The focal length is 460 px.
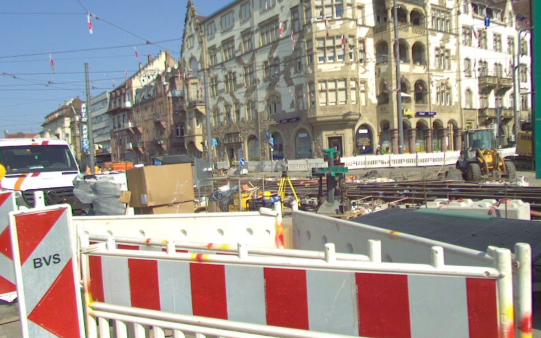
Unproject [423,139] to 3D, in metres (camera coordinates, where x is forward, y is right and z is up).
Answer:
(47.91, 15.91, 2.98)

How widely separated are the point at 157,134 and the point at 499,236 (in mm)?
69650

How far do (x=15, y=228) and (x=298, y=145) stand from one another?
40.3 meters

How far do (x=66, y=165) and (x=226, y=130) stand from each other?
139ft

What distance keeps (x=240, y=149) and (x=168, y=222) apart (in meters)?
47.5

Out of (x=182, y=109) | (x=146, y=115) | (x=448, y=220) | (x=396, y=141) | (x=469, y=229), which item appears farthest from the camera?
(x=146, y=115)

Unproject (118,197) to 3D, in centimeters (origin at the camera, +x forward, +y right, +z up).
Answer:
(617, -207, -38)

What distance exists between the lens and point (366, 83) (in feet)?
139

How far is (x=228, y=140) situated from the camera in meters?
54.4

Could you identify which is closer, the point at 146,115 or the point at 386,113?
the point at 386,113

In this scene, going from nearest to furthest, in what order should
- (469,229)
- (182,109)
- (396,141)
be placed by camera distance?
1. (469,229)
2. (396,141)
3. (182,109)

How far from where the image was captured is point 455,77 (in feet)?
155

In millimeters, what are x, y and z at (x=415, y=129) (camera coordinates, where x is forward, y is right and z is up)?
(43255, 13663, 3646)

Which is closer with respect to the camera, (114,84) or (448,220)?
(448,220)

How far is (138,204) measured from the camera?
5153mm

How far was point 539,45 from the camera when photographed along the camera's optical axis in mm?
3146

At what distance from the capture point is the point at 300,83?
43.0 m

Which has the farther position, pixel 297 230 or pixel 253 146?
pixel 253 146

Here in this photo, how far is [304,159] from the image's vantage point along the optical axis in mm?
44397

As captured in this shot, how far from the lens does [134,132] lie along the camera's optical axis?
3090 inches

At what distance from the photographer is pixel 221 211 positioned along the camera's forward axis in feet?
12.0

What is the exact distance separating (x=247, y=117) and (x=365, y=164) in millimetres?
18002

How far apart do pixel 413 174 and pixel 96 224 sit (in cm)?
2591
